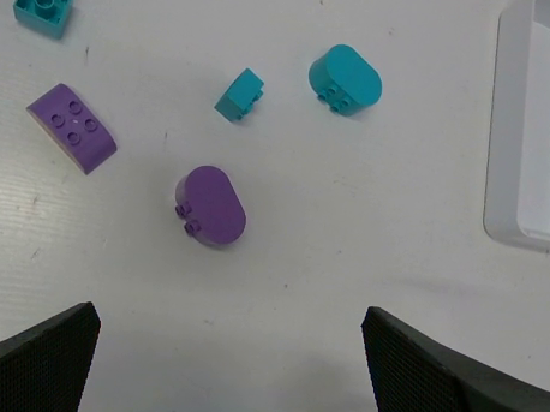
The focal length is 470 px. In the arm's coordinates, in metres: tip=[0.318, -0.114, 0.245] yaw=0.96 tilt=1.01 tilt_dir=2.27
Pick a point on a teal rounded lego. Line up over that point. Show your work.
Teal rounded lego: at (345, 79)
Where the gripper would land: (127, 299)
Gap right in the picture: about 0.173 m
Gap up in the picture: about 0.192 m
Picture right, in the arm's axes = (cos(yaw), sin(yaw)) = (cos(0.96), sin(0.96)) = (0.574, 0.819)
Picture up, in the arm's axes = (-sin(yaw), cos(yaw)) = (-0.819, 0.574)
Move = gap right * picture right + gap up * picture up = 0.173 * (0.574, 0.819) + 0.192 * (-0.819, 0.574) = (-0.058, 0.252) m
Target = tip + move = (0.318, -0.114) + (-0.058, 0.252) = (0.260, 0.138) m
Length of the move = sqrt((-0.058)^2 + 0.252^2) = 0.259 m
Lined up before the move (within 0.02 m)? 0.259 >= 0.02, so no
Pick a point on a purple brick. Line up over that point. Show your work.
Purple brick: at (71, 127)
Where the gripper would land: (127, 299)
Gap right in the picture: about -0.047 m
Gap up in the picture: about 0.122 m
Picture right, in the arm's axes = (cos(yaw), sin(yaw)) = (cos(0.96), sin(0.96)) = (0.574, 0.819)
Picture up, in the arm's axes = (-sin(yaw), cos(yaw)) = (-0.819, 0.574)
Move = gap right * picture right + gap up * picture up = -0.047 * (0.574, 0.819) + 0.122 * (-0.819, 0.574) = (-0.127, 0.032) m
Target = tip + move = (0.318, -0.114) + (-0.127, 0.032) = (0.191, -0.082) m
Length of the move = sqrt((-0.127)^2 + 0.032^2) = 0.131 m
Lined up before the move (within 0.02 m)? 0.131 >= 0.02, so no
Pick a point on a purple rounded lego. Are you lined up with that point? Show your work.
Purple rounded lego: at (210, 206)
Where the gripper would land: (127, 299)
Gap right in the picture: about 0.054 m
Gap up in the picture: about 0.072 m
Picture right, in the arm's axes = (cos(yaw), sin(yaw)) = (cos(0.96), sin(0.96)) = (0.574, 0.819)
Picture up, in the arm's axes = (-sin(yaw), cos(yaw)) = (-0.819, 0.574)
Move = gap right * picture right + gap up * picture up = 0.054 * (0.574, 0.819) + 0.072 * (-0.819, 0.574) = (-0.028, 0.086) m
Target = tip + move = (0.318, -0.114) + (-0.028, 0.086) = (0.290, -0.028) m
Length of the move = sqrt((-0.028)^2 + 0.086^2) = 0.090 m
Lined up (within 0.02 m)? 0.090 >= 0.02, so no
